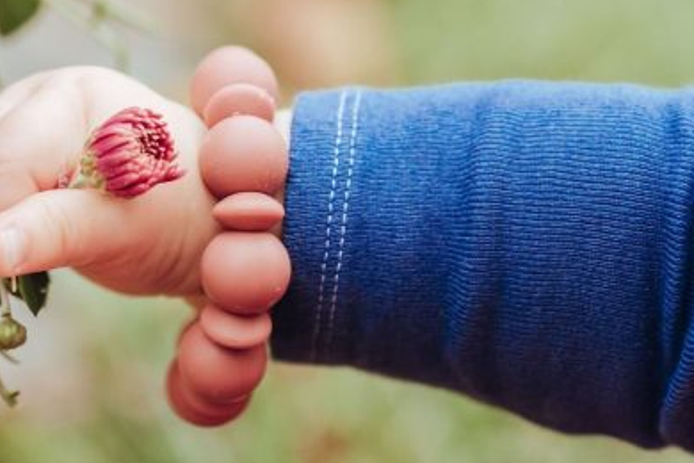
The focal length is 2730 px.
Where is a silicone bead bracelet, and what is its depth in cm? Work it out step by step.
Pixel: (239, 239)
Endpoints: (221, 424), (250, 50)
Span in pixels = sqrt((250 - 221)^2 + (424 - 50)^2) = 375 px
Actual span: about 6.6 cm
Depth = focal length * actual span / span in pixels = 2730 * 6.6 / 375 = 48.0 cm
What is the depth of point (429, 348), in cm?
50.0
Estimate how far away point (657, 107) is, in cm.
48.9
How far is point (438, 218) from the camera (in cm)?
49.0
